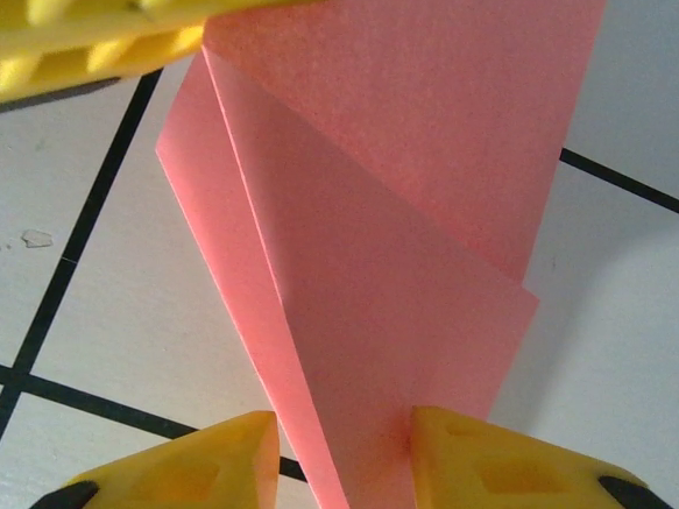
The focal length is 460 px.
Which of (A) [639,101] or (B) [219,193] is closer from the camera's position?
(B) [219,193]

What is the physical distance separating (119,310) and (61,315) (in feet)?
0.041

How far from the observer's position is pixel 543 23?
12.6 centimetres

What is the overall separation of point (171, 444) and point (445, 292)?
71mm

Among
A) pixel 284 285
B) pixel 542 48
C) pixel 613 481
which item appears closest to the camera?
pixel 613 481

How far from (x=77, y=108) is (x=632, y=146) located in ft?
0.478

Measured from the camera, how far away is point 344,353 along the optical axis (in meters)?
0.108

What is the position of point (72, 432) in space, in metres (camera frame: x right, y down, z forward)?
(-0.059, 0.039, 0.099)

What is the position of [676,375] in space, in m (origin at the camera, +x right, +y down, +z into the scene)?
(0.093, 0.033, 0.126)

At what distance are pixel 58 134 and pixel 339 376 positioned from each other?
8.6cm

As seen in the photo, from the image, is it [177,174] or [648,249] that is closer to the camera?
[177,174]

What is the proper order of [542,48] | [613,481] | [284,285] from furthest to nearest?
[542,48], [284,285], [613,481]

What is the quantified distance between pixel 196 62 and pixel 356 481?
0.106m

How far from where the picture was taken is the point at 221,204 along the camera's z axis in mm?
108

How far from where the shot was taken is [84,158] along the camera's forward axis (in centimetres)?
10.5

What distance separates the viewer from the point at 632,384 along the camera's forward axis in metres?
0.123

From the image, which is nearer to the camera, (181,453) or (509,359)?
(181,453)

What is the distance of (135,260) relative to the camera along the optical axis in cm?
10.5

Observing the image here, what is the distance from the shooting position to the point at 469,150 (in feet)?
0.395

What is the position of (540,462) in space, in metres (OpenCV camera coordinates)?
(0.030, 0.031, 0.068)

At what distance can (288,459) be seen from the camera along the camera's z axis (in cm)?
10.7

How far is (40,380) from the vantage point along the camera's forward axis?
3.89 inches
